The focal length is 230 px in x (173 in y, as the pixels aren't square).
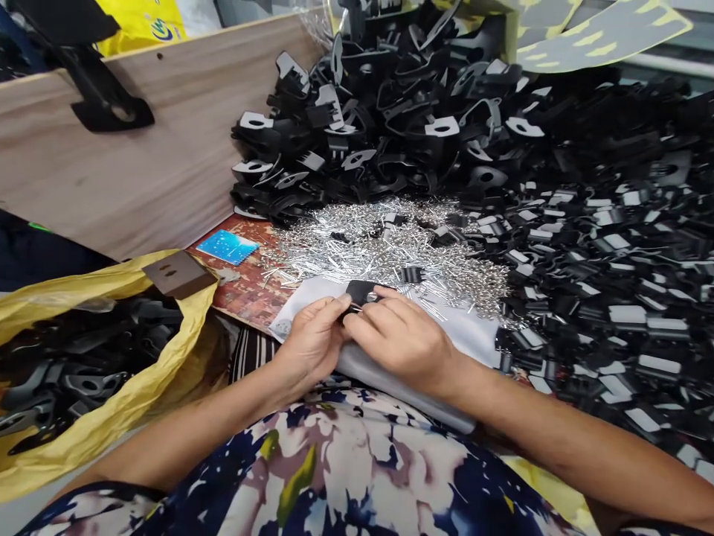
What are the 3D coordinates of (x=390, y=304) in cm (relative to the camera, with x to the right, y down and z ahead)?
(3.1, 4.7, 22.9)

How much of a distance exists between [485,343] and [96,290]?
2.068 feet

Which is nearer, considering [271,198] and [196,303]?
[196,303]

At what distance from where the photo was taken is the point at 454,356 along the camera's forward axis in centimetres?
22.7

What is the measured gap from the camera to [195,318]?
0.347 meters

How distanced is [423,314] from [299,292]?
0.774 feet

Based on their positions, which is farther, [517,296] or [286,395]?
[517,296]

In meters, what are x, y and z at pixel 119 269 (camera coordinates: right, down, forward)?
(-0.388, 0.002, 0.351)

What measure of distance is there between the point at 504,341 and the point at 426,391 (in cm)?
22.9

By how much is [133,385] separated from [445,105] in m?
0.746

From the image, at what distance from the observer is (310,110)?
35.6 cm

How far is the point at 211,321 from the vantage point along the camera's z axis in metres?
0.478

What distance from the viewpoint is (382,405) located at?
29.9cm

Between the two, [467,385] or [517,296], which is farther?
[517,296]

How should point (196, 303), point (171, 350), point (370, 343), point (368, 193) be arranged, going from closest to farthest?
point (370, 343) → point (171, 350) → point (196, 303) → point (368, 193)

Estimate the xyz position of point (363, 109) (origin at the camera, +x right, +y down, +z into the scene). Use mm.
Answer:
(10, -354, 389)

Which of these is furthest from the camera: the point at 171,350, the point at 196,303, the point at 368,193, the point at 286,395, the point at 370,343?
the point at 368,193

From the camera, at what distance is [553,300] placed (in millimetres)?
420

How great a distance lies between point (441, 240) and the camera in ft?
1.446

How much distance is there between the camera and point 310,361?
0.245 m

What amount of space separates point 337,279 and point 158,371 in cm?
30.5

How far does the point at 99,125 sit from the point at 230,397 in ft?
1.355

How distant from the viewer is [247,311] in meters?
0.386
